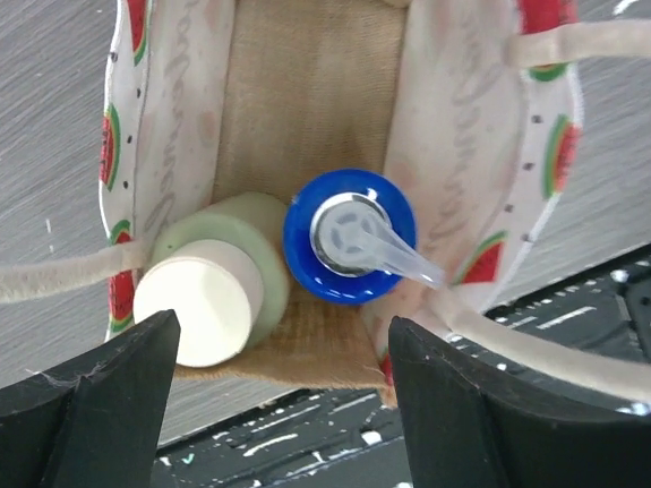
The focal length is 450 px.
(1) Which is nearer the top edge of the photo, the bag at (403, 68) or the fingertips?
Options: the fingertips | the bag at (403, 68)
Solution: the bag at (403, 68)
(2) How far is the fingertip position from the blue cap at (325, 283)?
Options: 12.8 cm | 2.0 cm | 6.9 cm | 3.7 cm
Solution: 3.7 cm
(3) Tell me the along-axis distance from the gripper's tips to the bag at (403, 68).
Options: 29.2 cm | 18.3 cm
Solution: 18.3 cm
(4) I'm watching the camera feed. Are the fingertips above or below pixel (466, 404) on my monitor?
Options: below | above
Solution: above
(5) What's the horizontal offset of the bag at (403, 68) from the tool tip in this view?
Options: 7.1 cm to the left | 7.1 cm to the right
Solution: 7.1 cm to the right
